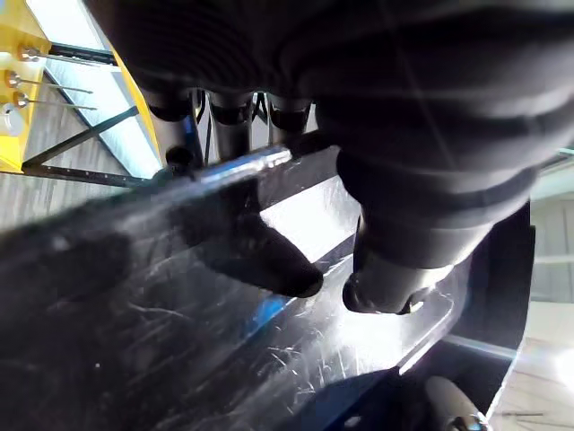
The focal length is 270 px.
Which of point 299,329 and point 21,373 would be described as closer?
point 21,373

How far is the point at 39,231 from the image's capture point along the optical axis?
0.233ft

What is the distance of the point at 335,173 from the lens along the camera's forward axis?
4.31 inches

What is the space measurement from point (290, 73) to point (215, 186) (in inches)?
1.64

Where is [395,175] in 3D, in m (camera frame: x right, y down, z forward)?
(0.025, -0.012, 0.065)

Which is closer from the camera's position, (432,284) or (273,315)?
(432,284)

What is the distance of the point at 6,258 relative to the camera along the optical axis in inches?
2.59

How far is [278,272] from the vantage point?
11.5cm

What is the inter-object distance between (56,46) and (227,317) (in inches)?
46.48

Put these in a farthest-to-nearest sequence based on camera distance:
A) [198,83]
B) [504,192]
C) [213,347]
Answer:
[213,347] → [198,83] → [504,192]

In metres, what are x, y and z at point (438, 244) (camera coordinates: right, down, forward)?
(0.038, 0.005, 0.072)

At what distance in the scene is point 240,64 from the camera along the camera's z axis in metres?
0.073

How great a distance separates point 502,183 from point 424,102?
0.029 metres

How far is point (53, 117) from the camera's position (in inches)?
45.83

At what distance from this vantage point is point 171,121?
0.360 ft

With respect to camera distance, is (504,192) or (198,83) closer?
(504,192)

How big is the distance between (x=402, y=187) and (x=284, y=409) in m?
0.122

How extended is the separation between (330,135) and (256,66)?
1.06 inches

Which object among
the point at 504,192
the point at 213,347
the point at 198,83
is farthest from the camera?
the point at 213,347

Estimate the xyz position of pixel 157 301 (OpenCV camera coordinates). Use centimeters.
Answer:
(-4.8, 2.7, 9.6)

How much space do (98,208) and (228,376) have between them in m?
0.084

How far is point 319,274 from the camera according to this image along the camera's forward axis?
123mm

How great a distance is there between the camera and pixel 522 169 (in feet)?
0.203
